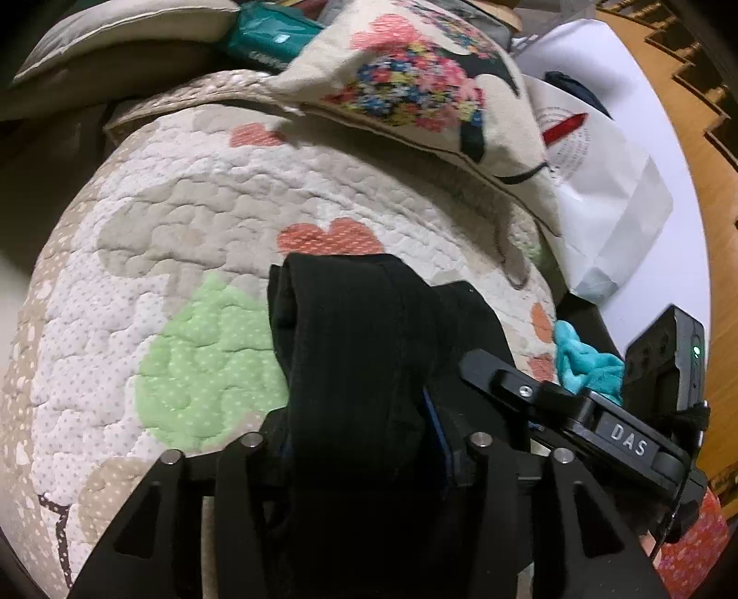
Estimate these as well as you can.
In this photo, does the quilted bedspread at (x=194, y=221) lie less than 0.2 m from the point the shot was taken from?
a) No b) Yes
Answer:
b
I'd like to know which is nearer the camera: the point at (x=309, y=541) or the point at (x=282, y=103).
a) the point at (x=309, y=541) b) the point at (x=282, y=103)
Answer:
a
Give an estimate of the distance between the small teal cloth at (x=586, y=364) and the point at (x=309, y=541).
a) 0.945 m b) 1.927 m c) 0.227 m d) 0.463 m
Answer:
d
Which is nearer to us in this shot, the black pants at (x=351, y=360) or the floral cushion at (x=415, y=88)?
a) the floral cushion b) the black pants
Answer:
b
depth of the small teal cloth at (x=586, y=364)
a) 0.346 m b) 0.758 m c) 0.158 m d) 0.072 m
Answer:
a
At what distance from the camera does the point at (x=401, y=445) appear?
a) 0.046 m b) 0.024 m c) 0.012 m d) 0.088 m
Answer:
d
